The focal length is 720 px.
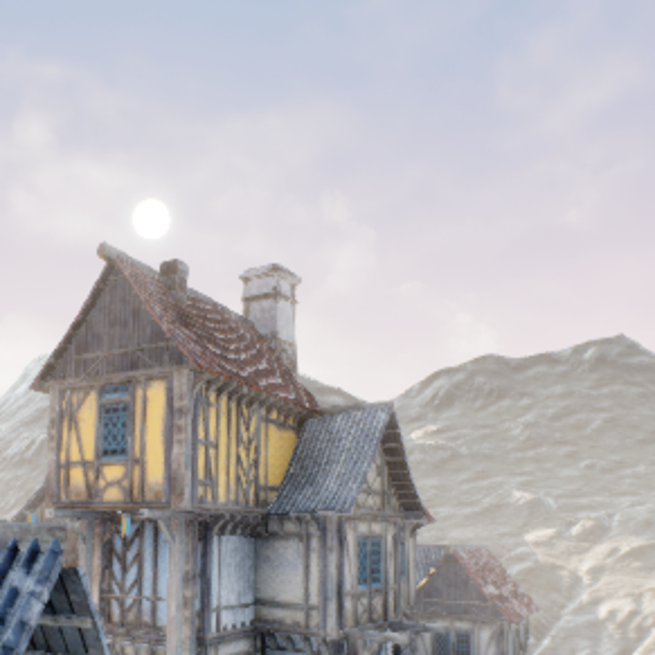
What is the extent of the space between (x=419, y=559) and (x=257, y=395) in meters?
20.4

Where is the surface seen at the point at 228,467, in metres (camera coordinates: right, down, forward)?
(-2.35, 3.31, 16.39)

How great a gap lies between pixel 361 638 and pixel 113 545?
661cm

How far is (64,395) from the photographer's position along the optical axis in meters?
16.6

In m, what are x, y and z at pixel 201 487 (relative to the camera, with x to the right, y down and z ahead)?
(-2.79, 3.55, 15.25)

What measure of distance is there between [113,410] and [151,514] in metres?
2.71

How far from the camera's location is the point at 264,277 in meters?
23.4

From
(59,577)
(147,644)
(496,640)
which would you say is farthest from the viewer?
(496,640)

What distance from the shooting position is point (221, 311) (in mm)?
20880

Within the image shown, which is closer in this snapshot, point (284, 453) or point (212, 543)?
point (212, 543)

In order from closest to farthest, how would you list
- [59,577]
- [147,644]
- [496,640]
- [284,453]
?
1. [59,577]
2. [147,644]
3. [284,453]
4. [496,640]

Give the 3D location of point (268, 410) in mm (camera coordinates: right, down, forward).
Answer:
(-1599, 2253, 18674)

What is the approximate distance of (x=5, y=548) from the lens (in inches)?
191

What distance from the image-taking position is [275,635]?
17950 millimetres

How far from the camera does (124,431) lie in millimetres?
15655

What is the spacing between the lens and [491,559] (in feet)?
122

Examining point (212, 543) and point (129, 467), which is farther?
point (212, 543)

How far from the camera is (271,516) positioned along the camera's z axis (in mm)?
17923

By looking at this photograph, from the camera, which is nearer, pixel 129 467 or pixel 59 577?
pixel 59 577

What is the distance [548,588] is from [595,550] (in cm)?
1125

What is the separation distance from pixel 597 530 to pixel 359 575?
2783 inches

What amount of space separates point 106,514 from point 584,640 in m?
52.4

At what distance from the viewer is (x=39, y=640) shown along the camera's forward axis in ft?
17.5
